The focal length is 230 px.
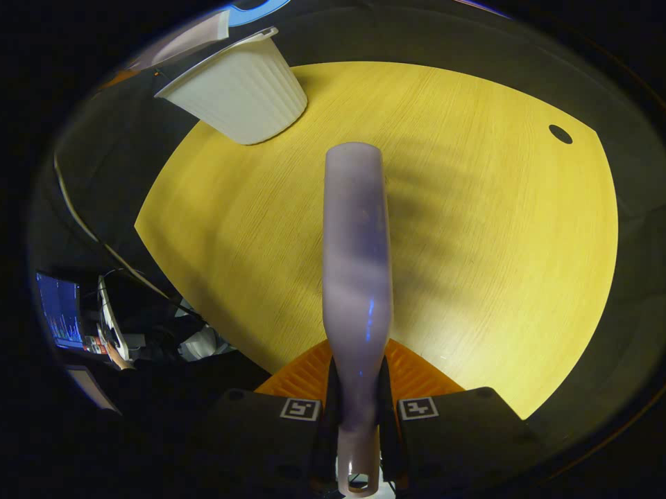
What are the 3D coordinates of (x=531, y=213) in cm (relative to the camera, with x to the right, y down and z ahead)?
(21.0, -4.6, 16.4)

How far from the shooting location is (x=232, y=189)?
267 millimetres

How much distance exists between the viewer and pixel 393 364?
0.097 meters

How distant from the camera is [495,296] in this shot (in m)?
0.167

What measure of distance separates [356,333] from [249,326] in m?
0.199

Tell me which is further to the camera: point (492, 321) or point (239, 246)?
point (239, 246)

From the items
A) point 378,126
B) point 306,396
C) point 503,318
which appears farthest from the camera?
point 378,126

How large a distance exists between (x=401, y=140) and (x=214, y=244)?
10.78 inches

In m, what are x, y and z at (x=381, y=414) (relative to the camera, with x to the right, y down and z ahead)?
(0.017, 0.072, 0.062)

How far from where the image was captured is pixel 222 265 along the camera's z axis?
25.7 cm

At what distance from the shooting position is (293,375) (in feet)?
0.303

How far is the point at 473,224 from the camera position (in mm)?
185

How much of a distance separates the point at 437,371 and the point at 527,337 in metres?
0.172

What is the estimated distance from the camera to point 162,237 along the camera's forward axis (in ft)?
1.003

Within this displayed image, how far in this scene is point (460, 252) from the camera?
18.6 centimetres

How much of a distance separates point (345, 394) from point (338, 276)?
70 millimetres

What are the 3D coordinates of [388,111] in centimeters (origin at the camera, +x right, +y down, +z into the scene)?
(6.6, -20.1, 22.5)

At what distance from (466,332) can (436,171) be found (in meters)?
0.191

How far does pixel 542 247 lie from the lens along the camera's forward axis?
0.510 feet

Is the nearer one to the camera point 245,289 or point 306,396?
point 306,396

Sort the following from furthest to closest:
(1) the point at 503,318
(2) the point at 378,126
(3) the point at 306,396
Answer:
(2) the point at 378,126, (1) the point at 503,318, (3) the point at 306,396

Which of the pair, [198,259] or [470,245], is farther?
[198,259]

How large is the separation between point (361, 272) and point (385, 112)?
0.253 metres
